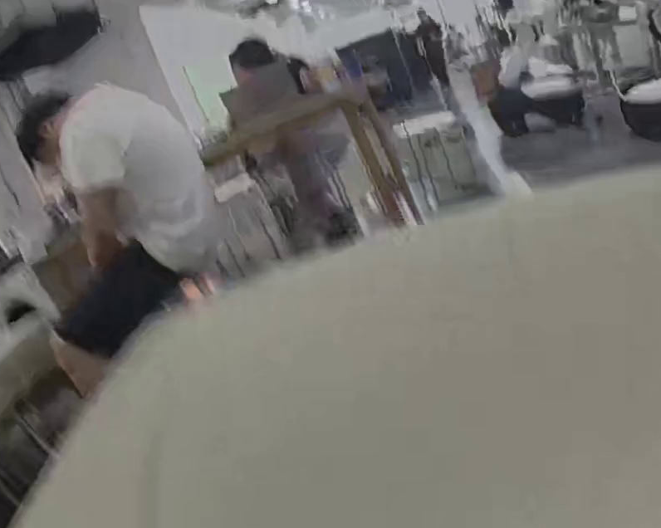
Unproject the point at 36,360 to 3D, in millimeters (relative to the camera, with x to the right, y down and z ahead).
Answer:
(-1105, 282, 1557)

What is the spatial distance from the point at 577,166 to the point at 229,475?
2.54m

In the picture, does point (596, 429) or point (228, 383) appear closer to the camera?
point (596, 429)

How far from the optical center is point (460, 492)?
1.092ft

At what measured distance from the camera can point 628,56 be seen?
2.86 metres

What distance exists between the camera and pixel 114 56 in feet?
20.61

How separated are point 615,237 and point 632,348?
0.26 metres

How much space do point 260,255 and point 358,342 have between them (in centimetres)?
254.4

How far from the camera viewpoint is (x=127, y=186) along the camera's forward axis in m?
1.32

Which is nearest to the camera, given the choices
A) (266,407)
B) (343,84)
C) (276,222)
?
(266,407)

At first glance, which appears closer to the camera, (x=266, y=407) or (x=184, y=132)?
(x=266, y=407)

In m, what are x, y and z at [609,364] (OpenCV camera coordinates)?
(0.258, 0.086, 0.381)

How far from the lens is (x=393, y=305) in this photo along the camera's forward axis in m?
0.66

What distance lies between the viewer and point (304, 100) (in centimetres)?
191.0

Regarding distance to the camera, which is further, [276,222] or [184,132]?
[276,222]

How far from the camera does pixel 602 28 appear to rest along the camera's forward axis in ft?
9.44

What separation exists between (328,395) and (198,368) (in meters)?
0.32

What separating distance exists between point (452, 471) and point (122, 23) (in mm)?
7495

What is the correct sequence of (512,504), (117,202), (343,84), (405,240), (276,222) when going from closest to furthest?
(512,504), (405,240), (117,202), (343,84), (276,222)

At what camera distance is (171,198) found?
137.6cm

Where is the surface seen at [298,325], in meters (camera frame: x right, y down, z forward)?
(-0.050, 0.093, 0.735)

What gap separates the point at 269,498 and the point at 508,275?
1.353 feet

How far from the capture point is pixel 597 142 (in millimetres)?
2643
